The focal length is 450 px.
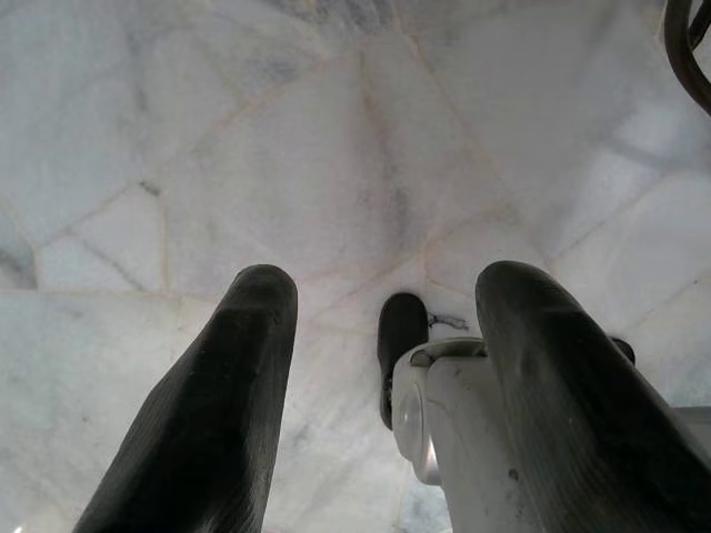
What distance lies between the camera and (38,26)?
0.65 meters

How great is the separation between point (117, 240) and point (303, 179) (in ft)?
0.93

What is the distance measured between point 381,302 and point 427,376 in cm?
33.0

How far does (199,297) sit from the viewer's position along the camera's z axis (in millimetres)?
649

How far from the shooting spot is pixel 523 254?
0.65m

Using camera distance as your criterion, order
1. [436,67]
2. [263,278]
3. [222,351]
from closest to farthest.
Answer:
1. [222,351]
2. [263,278]
3. [436,67]

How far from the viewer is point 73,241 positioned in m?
0.65

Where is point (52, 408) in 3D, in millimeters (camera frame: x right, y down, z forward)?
(-450, 210, 661)

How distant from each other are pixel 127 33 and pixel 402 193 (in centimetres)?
45.7

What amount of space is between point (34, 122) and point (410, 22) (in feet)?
1.84

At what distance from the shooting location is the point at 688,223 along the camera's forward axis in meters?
0.65

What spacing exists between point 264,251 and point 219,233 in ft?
0.23

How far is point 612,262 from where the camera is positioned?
0.65 metres

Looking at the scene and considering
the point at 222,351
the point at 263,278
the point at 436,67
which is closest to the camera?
the point at 222,351

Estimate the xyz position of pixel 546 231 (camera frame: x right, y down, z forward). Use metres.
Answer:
(0.271, -0.049, 0.654)

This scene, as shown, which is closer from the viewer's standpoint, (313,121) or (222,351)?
(222,351)

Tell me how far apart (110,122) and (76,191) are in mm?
112

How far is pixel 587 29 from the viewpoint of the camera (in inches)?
25.10

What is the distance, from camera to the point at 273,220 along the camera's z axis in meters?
0.64

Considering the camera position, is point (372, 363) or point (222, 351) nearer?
point (222, 351)

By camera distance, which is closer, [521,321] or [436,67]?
[521,321]

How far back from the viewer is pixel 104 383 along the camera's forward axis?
2.157 ft

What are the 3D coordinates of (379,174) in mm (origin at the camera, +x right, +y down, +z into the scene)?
(29, -128, 640)
